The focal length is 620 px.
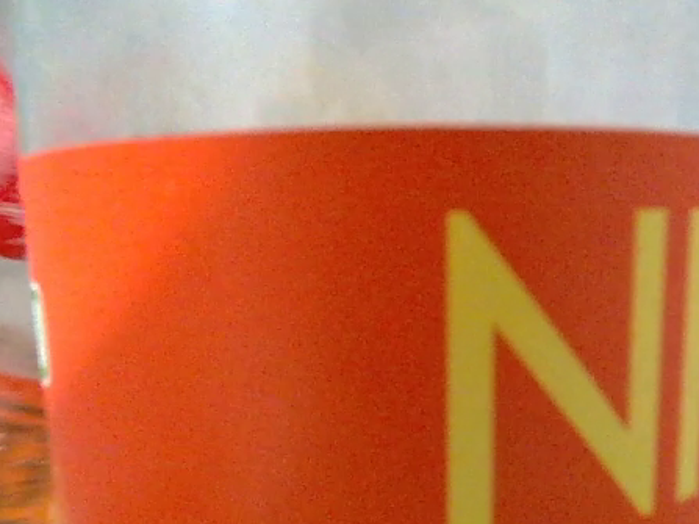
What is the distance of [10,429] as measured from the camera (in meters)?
0.16

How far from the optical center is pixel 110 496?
5.3cm

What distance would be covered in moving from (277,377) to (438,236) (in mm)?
16

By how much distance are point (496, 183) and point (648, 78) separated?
7.47 inches

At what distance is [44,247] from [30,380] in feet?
0.40

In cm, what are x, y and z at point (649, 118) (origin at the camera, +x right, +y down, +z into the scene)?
(9.9, -4.8, 19.9)

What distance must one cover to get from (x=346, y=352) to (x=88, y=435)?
0.085 ft

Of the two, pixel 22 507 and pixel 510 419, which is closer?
pixel 510 419

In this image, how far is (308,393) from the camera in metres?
0.04

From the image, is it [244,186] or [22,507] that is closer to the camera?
[244,186]

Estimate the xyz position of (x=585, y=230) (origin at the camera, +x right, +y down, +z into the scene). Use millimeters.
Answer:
(18, -2, 47)

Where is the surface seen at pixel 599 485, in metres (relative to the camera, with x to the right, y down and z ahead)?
(0.021, 0.018, 0.048)

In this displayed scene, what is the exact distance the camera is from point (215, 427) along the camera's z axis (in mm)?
47

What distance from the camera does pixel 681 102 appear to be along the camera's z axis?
0.20 metres

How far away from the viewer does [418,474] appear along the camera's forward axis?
1.77 inches

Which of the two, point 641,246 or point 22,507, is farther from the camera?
point 22,507

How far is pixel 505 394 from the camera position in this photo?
46 millimetres

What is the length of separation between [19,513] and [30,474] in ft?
0.04

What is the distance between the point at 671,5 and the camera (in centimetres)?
20.5

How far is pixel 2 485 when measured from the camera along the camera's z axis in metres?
0.16
